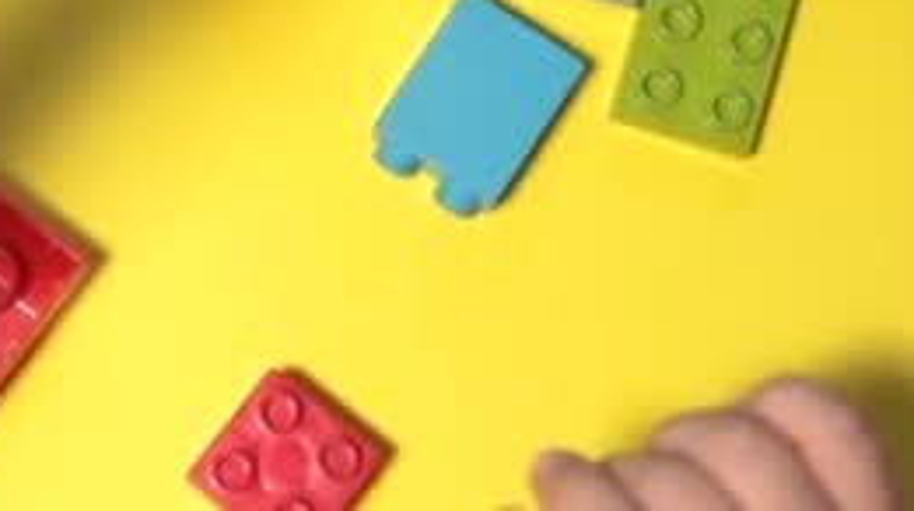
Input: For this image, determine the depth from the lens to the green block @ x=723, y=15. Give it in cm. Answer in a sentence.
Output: The distance from the camera to the green block @ x=723, y=15 is 82.2 cm.
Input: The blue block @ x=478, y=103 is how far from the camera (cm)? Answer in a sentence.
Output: The distance from the camera to the blue block @ x=478, y=103 is 81.8 cm.
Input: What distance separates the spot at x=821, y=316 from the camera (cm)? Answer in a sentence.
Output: The estimated depth of the spot at x=821, y=316 from the camera is 80.7 cm.
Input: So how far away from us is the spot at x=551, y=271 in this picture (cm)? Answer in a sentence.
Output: In this image, the depth of the spot at x=551, y=271 is roughly 81.3 cm.
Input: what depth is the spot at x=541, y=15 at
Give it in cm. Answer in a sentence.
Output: Seen from the camera, the spot at x=541, y=15 lies at a depth of 83.2 cm.
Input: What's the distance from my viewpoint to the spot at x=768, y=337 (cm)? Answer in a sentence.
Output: The spot at x=768, y=337 is at a depth of 80.5 cm.
